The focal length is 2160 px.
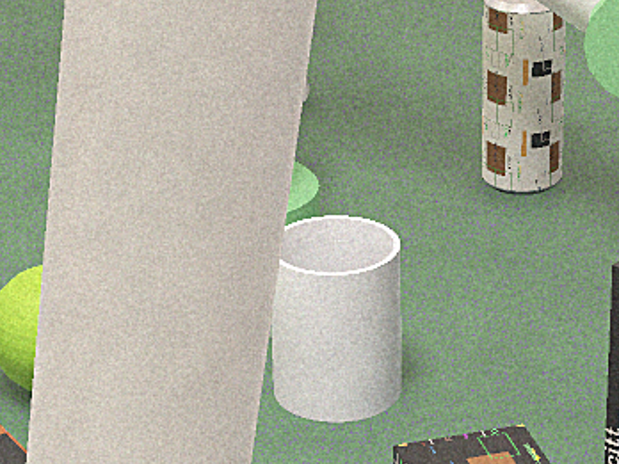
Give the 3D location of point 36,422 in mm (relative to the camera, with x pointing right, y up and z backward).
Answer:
(-61, -43, -483)

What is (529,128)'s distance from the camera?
141.9cm

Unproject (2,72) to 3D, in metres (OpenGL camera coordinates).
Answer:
(-0.238, 0.124, -1.669)

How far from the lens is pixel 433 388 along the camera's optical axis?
1223mm

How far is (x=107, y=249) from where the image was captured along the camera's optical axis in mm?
448

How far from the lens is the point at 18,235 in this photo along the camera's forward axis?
1412mm

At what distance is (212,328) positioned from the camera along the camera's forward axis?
45.7 cm

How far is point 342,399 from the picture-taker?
1.19 m

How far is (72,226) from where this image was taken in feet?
1.48

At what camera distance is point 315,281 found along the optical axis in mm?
1155

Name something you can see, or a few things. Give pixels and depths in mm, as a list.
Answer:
- mug (337, 319): 1164 mm
- can (522, 93): 1408 mm
